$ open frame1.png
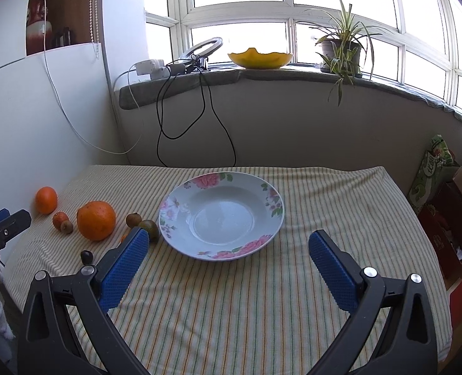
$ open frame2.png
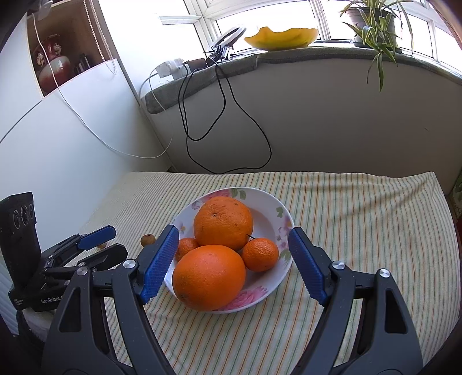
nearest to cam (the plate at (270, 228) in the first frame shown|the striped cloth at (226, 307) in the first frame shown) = the striped cloth
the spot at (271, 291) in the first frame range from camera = 19 centimetres
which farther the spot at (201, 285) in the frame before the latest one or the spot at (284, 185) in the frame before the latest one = the spot at (284, 185) in the frame before the latest one
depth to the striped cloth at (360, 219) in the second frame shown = 19 centimetres
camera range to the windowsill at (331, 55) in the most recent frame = 26 centimetres
